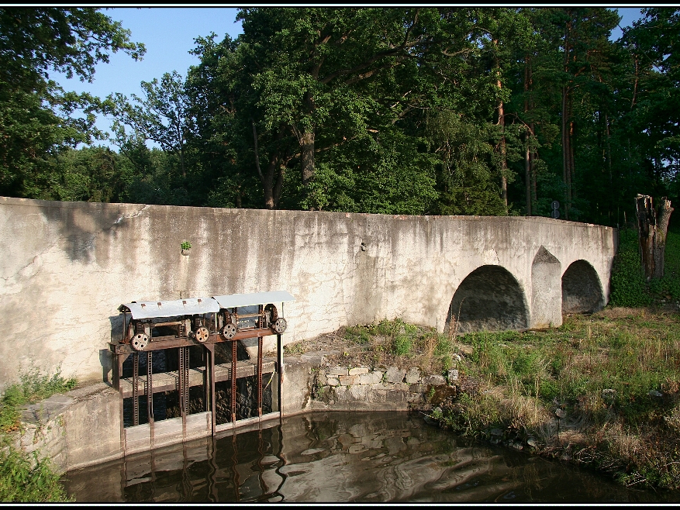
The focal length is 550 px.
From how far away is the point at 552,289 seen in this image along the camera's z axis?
15275 mm

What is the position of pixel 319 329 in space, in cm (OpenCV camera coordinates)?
(-42, 148, 1110)

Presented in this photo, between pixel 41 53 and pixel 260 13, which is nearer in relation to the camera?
pixel 41 53

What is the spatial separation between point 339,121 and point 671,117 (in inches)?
551

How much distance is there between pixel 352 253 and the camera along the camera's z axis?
11.6 metres

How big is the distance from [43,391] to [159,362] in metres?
6.04

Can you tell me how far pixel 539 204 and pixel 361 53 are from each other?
1298 cm

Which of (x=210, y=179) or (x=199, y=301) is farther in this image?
(x=210, y=179)

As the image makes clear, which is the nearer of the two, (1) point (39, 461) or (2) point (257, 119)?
(1) point (39, 461)

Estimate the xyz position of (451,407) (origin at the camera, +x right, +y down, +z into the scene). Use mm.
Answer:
(1969, 2686, 9740)

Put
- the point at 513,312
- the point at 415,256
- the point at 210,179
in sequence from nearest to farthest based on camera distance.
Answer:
the point at 415,256 < the point at 513,312 < the point at 210,179

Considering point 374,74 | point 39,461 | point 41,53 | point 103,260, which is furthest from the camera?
point 374,74

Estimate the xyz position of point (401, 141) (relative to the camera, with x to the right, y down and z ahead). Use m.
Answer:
(2.11, -3.91, 19.04)

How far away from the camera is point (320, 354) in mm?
10394

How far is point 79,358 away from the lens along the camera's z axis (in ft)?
27.4

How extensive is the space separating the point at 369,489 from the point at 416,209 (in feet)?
41.7

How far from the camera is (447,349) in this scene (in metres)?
11.2

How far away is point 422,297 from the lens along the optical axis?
12.7 meters

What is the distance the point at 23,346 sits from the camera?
778 cm

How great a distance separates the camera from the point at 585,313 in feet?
64.1

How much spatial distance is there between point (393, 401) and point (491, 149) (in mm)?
16224

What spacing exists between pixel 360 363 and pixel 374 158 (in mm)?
9875

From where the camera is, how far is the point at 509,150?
25.4 metres
